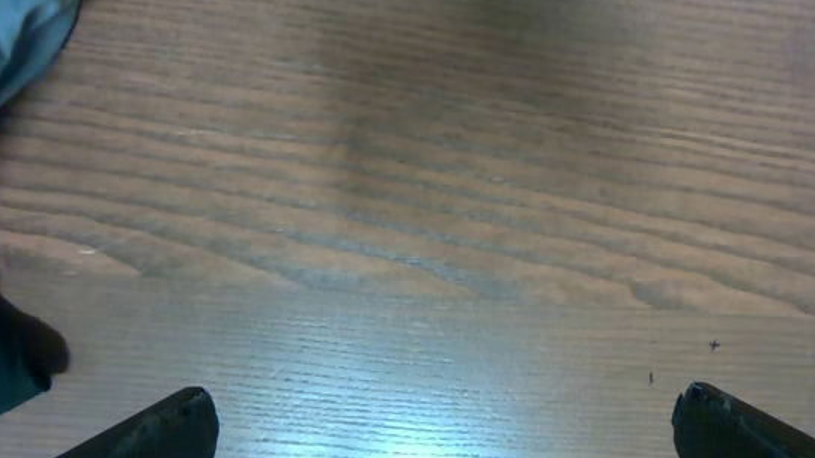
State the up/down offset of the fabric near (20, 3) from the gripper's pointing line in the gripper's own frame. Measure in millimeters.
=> up: 72
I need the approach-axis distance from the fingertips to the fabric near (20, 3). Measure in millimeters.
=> 141
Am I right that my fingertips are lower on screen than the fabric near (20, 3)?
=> yes
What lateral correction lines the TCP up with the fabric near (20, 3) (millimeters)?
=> left: 167
